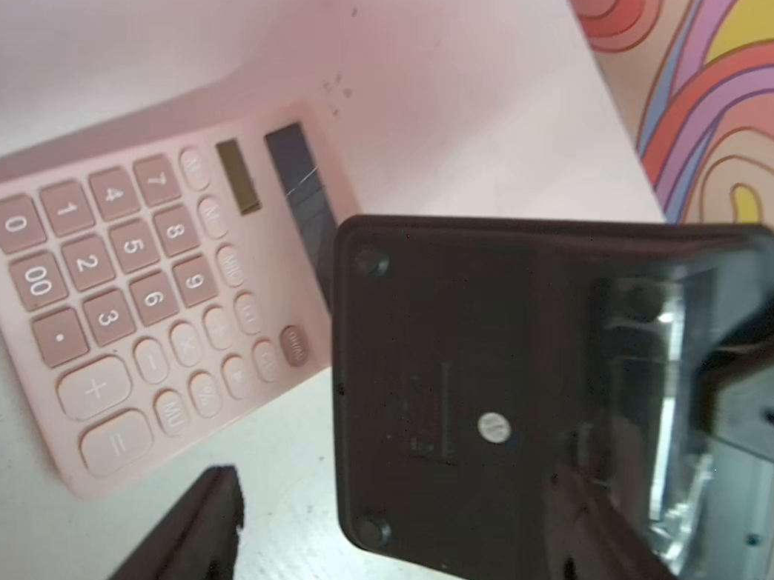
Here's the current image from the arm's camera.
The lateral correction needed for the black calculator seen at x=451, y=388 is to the right.
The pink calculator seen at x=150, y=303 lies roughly 14.6 cm from the fingertips.
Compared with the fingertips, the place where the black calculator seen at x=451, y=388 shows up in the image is higher.
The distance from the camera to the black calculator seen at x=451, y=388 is 16.9 cm.
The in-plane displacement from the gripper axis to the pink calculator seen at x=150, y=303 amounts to 9.6 cm to the left and 3.3 cm down.
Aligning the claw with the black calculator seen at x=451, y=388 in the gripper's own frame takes 2.2 cm to the right and 3.7 cm down.
